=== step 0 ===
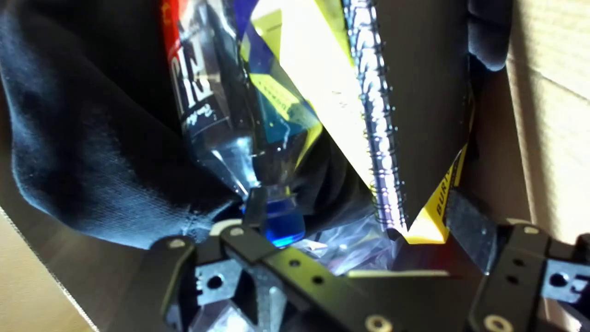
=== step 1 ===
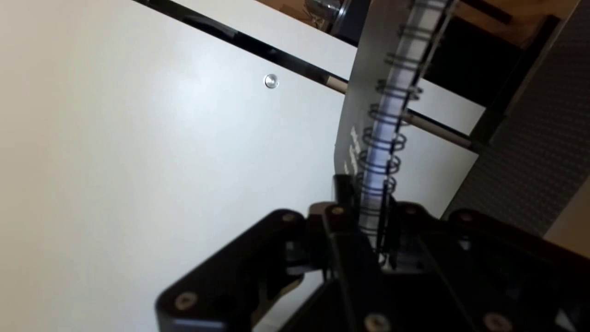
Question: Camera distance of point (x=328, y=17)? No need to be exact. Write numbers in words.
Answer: fifty-seven inches

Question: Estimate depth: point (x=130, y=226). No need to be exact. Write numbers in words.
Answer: fifty-eight inches

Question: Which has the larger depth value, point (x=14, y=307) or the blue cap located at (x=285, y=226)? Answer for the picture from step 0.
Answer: point (x=14, y=307)

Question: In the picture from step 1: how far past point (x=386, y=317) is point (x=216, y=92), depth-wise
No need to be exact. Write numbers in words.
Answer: fifty inches

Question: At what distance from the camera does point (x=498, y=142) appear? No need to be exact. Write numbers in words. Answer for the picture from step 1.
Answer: fifty-five inches

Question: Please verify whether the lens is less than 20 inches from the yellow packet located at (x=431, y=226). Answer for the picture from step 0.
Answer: yep

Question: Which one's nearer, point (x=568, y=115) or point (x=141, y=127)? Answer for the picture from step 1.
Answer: point (x=568, y=115)

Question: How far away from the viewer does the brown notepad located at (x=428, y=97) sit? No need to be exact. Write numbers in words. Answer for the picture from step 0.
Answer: eight inches

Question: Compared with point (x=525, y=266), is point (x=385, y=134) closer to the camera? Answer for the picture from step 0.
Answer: nope

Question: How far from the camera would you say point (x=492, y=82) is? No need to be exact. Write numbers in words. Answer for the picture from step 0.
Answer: eleven inches

